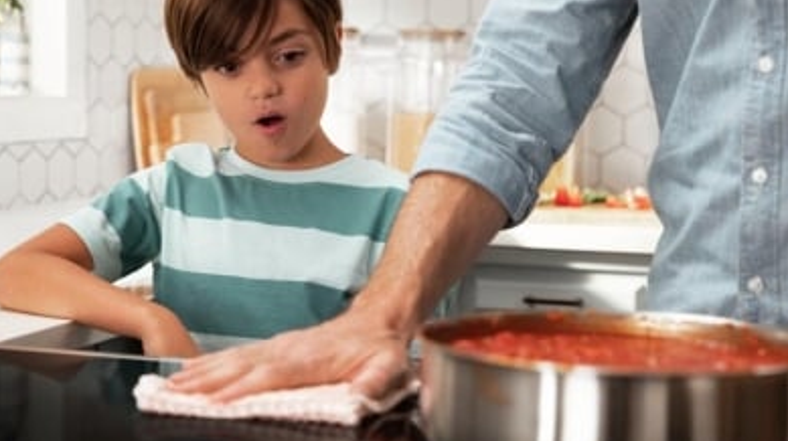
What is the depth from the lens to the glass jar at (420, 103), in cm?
299.4
